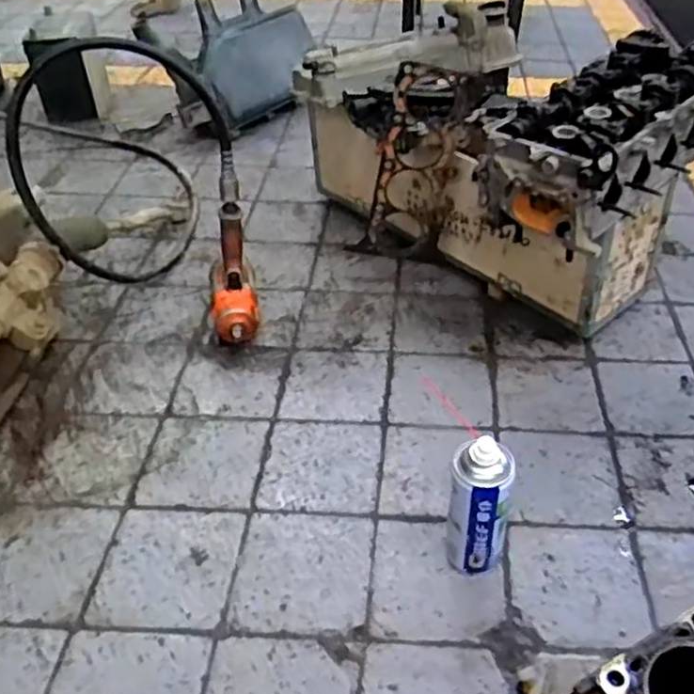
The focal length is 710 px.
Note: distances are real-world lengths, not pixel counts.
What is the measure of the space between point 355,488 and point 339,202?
2.426 ft

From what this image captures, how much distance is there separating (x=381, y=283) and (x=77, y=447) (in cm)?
56.1

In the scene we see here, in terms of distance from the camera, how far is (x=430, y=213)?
1.153 m

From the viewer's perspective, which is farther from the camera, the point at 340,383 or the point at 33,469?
the point at 340,383

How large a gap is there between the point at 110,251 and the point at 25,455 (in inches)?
19.87

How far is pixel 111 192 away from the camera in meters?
1.567

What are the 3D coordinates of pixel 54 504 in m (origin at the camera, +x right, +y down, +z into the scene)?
(-0.359, 0.194, 0.923)

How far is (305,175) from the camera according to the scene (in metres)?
1.563

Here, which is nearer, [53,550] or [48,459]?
[53,550]

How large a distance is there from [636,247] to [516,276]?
7.50 inches

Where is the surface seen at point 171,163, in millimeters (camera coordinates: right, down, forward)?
(-389, -412, 1630)

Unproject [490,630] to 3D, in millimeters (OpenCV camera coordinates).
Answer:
(154, 303, 762)

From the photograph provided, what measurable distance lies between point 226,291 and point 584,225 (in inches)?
22.15

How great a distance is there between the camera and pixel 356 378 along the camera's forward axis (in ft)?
3.533

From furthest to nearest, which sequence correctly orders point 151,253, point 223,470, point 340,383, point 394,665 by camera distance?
point 151,253 → point 340,383 → point 223,470 → point 394,665

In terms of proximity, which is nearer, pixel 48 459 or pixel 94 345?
pixel 48 459

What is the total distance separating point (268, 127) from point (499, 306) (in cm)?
85.9

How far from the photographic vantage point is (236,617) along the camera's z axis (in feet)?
2.595

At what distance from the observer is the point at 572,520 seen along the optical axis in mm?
868

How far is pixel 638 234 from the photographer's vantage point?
41.39 inches

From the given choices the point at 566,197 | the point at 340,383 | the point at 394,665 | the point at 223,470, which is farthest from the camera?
the point at 340,383

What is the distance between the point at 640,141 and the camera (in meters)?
0.852

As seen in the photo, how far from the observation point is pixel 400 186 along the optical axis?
1261 mm
